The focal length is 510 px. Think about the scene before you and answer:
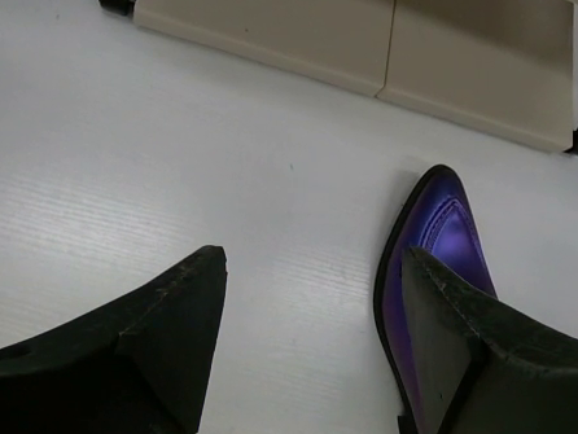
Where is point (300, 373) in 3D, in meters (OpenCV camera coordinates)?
(0.010, 0.133, 0.435)

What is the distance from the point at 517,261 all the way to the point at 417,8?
10.97 inches

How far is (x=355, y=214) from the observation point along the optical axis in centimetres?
47.1

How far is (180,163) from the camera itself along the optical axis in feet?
1.43

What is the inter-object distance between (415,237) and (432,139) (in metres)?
0.12

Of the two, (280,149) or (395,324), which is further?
(280,149)

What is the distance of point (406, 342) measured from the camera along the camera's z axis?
1.395 ft

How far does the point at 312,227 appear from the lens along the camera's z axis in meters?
0.46

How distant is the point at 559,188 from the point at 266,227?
33.7 cm

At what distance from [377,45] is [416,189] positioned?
14.3 centimetres

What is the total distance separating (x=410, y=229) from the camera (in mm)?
444

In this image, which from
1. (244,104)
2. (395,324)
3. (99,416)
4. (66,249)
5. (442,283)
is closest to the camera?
(99,416)

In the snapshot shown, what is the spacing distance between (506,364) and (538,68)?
55.0 centimetres

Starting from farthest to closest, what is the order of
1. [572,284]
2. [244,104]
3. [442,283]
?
[572,284] > [244,104] > [442,283]

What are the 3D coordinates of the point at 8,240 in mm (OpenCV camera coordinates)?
(-208, 17, 394)

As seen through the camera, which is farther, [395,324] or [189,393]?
[395,324]

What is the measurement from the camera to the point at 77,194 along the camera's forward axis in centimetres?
41.2

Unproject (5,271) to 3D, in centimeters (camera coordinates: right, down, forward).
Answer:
(-20.7, 4.0, 39.1)

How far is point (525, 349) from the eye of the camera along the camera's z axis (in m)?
0.07

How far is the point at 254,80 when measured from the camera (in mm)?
465

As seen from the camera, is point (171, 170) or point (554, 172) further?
point (554, 172)

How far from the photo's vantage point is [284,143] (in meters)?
0.46

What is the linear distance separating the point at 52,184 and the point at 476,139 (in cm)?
40.2
